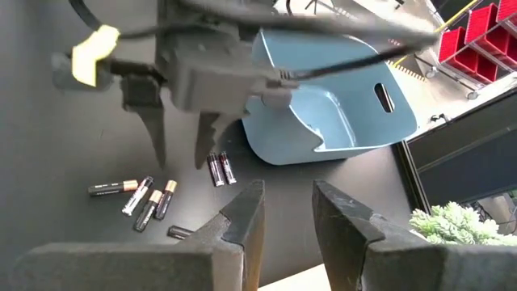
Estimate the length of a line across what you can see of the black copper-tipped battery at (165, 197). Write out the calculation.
Actual span ≈ 4.4 cm
Opposite edges: (157, 219), (173, 180)
Span in the image = √((173 − 157)² + (219 − 180)²) = 42 px
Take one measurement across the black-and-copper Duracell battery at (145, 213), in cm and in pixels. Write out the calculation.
Actual span ≈ 4.3 cm
Opposite edges: (136, 230), (158, 191)
Span in the image = √((158 − 136)² + (230 − 191)²) = 45 px
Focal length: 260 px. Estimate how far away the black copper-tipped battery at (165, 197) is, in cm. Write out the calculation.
Distance from the camera = focal length × actual span / span in the image = 260 × 4.4 / 42 = 27.2 cm
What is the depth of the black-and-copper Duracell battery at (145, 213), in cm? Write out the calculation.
Distance from the camera = focal length × actual span / span in the image = 260 × 4.3 / 45 = 24.8 cm
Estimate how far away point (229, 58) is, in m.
0.158
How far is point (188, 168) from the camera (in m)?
0.317
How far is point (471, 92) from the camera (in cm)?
381.0
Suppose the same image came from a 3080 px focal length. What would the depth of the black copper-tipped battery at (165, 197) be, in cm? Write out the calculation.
Distance from the camera = focal length × actual span / span in the image = 3080 × 4.4 / 42 = 322.7 cm
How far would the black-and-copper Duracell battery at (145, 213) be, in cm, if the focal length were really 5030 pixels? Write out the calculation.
Distance from the camera = focal length × actual span / span in the image = 5030 × 4.3 / 45 = 480.6 cm
